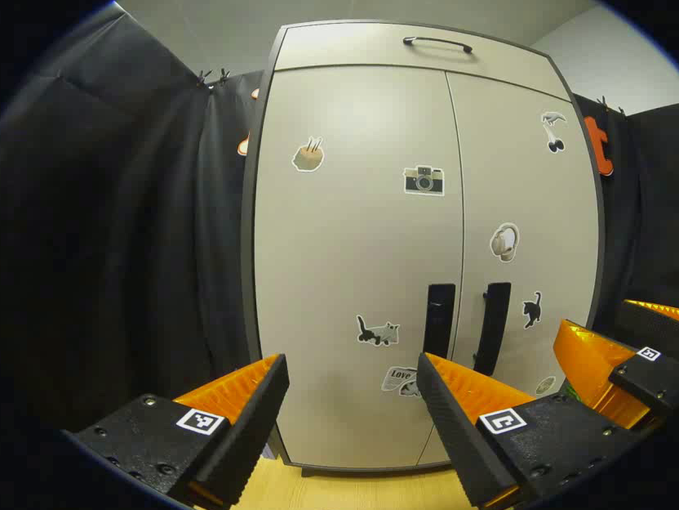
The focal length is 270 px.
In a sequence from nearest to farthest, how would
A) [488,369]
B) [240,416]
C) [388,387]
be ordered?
[240,416] < [488,369] < [388,387]

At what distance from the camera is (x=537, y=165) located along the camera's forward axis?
24.3cm

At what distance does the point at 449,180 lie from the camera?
0.823 feet

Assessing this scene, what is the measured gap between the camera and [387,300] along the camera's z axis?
269 millimetres

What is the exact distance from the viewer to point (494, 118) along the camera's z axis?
0.788 feet

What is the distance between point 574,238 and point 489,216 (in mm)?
138

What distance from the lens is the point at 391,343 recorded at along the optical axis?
27.5 centimetres

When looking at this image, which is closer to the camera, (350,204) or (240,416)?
(240,416)

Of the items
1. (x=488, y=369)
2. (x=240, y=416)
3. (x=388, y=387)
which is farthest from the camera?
(x=388, y=387)

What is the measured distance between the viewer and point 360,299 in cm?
27.1

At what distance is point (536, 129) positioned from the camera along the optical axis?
239 mm

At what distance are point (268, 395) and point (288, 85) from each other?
349 mm

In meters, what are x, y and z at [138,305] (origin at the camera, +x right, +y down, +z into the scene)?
(-0.424, 0.125, 0.420)

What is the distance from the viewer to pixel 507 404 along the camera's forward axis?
2.92 inches

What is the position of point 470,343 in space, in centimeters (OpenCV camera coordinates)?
(15.1, 12.0, 26.2)

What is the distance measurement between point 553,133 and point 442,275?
29.2cm

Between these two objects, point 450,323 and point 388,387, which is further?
point 388,387

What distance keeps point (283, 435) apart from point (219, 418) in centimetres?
35.1

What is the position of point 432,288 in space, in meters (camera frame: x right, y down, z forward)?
(0.088, 0.037, 0.233)

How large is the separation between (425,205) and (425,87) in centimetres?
17.4

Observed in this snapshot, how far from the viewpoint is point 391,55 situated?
0.244 metres

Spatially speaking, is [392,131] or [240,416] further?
[392,131]

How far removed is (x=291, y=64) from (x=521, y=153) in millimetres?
325
